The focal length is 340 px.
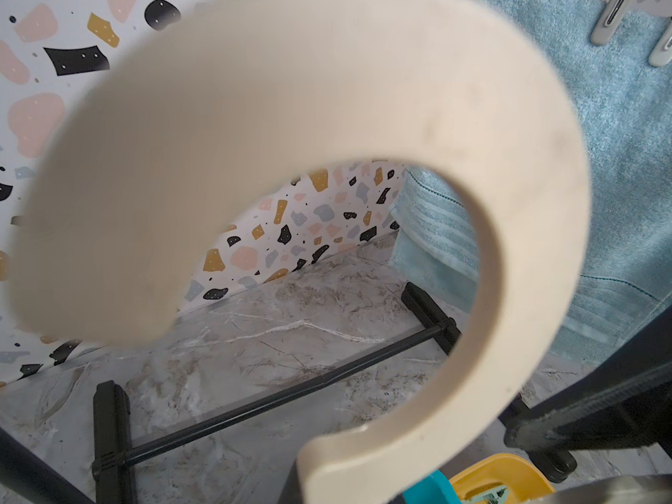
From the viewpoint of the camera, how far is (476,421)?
0.07m

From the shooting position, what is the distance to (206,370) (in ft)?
1.76

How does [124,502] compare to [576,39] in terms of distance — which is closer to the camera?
[576,39]

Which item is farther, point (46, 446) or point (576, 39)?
point (46, 446)

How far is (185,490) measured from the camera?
0.41 metres

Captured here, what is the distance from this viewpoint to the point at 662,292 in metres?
0.28

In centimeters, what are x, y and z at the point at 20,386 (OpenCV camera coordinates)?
(-46.4, 18.6, 47.8)

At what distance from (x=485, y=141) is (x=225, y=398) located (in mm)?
547

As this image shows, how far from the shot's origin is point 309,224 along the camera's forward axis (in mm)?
707

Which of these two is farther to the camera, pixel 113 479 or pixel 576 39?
pixel 113 479

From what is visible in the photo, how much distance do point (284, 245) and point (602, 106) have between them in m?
0.53

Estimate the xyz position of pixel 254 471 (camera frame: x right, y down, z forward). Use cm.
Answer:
(-11.2, 28.1, 43.5)

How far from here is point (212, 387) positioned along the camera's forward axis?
1.693 ft

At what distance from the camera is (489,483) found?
43.9cm

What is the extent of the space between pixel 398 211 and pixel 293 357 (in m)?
0.30

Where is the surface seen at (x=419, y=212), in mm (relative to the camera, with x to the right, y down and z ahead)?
(101, -43, 412)

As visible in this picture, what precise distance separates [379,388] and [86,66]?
55.5cm

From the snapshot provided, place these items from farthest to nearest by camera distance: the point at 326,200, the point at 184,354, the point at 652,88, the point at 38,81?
the point at 326,200
the point at 184,354
the point at 38,81
the point at 652,88

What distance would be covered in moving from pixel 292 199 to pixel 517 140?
0.61 metres

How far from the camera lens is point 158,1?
1.285ft

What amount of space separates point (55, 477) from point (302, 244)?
0.53 m

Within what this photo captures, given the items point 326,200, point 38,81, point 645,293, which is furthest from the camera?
point 326,200

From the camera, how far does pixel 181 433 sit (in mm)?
448
